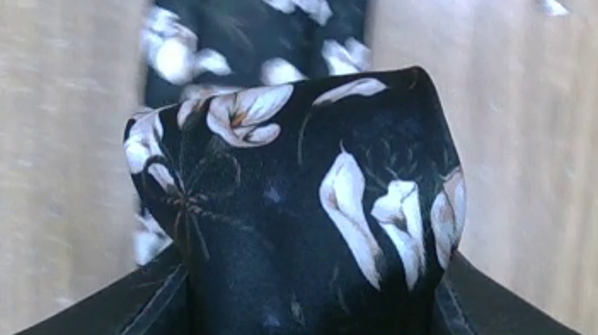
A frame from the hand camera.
the floral cloth at column 310, row 199 distance from lens ... 9.7 cm.
